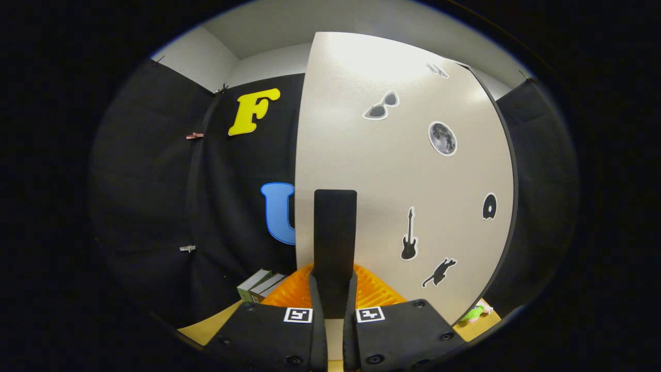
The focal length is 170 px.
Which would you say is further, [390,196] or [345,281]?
[390,196]

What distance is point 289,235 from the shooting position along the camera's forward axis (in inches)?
26.32

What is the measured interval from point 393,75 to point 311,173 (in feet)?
0.639

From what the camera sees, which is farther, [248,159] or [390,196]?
[248,159]

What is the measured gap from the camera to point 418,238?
16.4 cm

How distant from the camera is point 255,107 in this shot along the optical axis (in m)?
0.708

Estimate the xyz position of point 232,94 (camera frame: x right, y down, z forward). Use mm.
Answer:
(-632, -687, 743)

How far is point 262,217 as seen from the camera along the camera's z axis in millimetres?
680

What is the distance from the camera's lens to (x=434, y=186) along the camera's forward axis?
6.48 inches

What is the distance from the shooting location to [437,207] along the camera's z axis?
16.4cm

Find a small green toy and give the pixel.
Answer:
[474, 313]

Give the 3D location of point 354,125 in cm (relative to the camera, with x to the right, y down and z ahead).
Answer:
(2.5, -8.1, 16.9)

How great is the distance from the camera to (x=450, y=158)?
163 millimetres

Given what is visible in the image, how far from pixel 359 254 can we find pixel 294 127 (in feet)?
2.228

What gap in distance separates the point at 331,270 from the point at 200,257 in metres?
0.996

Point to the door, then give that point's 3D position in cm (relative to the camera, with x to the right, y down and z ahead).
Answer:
(392, 170), at (6.5, -2.3, 16.7)

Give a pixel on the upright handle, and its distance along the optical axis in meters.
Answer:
[335,232], 0.117 meters

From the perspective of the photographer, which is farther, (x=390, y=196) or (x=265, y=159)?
(x=265, y=159)

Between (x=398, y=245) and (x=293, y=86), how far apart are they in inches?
36.42

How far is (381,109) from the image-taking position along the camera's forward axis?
168mm
